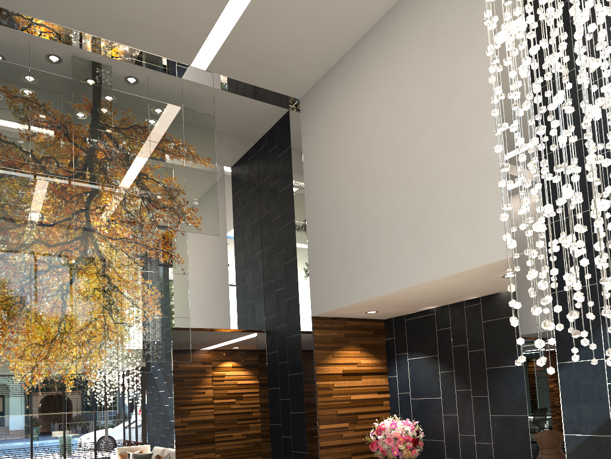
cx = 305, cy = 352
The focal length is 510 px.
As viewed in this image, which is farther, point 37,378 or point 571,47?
point 37,378

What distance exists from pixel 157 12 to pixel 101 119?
140 centimetres

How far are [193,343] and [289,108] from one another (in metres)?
4.41

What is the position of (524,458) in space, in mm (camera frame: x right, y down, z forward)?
(2451, 1169, 5750)

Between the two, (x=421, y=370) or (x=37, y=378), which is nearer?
(x=37, y=378)

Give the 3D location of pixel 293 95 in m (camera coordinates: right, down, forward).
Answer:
(-0.16, -3.63, 7.27)

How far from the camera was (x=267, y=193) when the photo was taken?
8.19m

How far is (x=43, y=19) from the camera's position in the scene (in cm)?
561

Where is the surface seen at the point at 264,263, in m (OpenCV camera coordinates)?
(-0.66, -1.44, 8.28)

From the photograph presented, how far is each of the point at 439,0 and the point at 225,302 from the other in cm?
467

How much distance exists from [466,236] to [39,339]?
4625 mm

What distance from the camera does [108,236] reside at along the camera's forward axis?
243 inches

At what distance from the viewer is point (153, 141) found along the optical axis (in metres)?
6.60

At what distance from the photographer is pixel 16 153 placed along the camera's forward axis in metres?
5.74

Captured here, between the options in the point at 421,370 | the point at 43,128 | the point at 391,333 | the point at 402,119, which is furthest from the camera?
the point at 391,333

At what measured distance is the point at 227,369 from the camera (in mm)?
10977

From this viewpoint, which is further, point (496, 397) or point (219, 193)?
point (219, 193)

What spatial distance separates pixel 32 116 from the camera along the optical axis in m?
5.87

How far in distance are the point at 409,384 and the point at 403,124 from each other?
11.2 ft

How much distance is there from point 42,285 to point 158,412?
7.63ft

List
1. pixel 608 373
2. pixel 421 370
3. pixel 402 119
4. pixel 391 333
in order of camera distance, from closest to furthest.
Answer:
pixel 608 373, pixel 402 119, pixel 421 370, pixel 391 333

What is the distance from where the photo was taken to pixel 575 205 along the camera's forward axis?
260 cm

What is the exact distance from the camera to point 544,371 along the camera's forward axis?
4.15m
